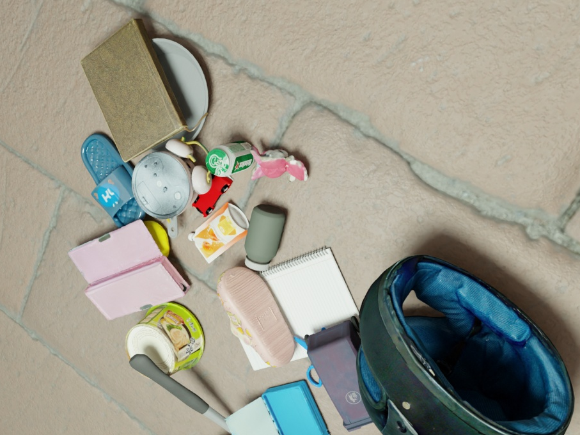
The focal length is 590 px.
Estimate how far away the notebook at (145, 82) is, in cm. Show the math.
Edges: (106, 39), (163, 143)
Real size ≈ 21.0 cm
Apparent size = √((163 − 106)² + (143 − 39)²) = 119 px
Distance = focal length × real size / apparent size = 590 × 21.0 / 119 = 104.1 cm
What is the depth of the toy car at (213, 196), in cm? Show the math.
Edges: (231, 178), (202, 216)
Real size ≈ 8.7 cm
Apparent size = √((231 − 202)² + (216 − 178)²) = 48 px
Distance = focal length × real size / apparent size = 590 × 8.7 / 48 = 106.9 cm
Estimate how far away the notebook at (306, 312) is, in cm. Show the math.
Edges: (240, 342), (345, 280)
Real size ≈ 22.1 cm
Apparent size = √((345 − 240)² + (342 − 280)²) = 122 px
Distance = focal length × real size / apparent size = 590 × 22.1 / 122 = 106.9 cm
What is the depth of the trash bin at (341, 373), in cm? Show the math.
Edges: (330, 326), (352, 430)
Real size ≈ 17.8 cm
Apparent size = √((352 − 330)² + (430 − 326)²) = 106 px
Distance = focal length × real size / apparent size = 590 × 17.8 / 106 = 99.1 cm
